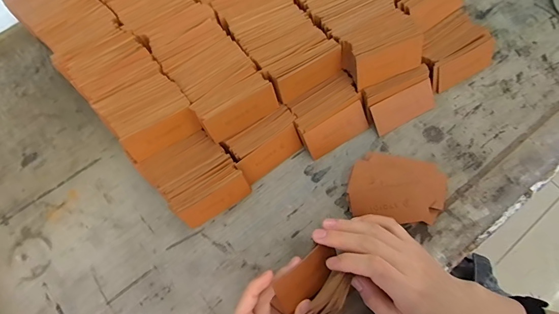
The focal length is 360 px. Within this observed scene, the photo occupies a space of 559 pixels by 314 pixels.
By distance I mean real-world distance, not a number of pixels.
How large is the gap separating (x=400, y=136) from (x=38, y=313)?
455 millimetres

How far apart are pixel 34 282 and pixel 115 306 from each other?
98 millimetres

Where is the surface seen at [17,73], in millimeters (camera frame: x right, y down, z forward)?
(-355, -113, 486)

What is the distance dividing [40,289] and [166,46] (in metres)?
0.30

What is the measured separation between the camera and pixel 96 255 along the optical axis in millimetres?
407

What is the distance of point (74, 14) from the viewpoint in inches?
16.58

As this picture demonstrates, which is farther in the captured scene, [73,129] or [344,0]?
[73,129]

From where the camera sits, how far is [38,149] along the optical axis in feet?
1.48

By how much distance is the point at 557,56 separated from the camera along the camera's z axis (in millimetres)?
456

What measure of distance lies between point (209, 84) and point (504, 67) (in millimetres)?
369

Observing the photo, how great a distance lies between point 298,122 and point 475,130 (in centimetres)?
21.5

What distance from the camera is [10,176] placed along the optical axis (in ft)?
1.45

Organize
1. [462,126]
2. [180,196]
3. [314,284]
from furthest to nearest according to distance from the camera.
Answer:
1. [462,126]
2. [180,196]
3. [314,284]

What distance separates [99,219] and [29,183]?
0.342 ft

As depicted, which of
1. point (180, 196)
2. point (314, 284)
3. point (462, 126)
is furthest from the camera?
point (462, 126)

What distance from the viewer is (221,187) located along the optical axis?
1.287ft

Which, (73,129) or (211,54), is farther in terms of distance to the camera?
(73,129)

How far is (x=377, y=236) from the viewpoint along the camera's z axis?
336mm

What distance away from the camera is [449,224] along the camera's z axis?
0.40 m

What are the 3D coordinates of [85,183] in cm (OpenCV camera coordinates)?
(-23.5, 3.2, 43.6)

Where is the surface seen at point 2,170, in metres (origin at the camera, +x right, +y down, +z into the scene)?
(-0.342, 0.017, 0.444)

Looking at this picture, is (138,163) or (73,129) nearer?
(138,163)

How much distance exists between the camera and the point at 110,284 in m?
0.40
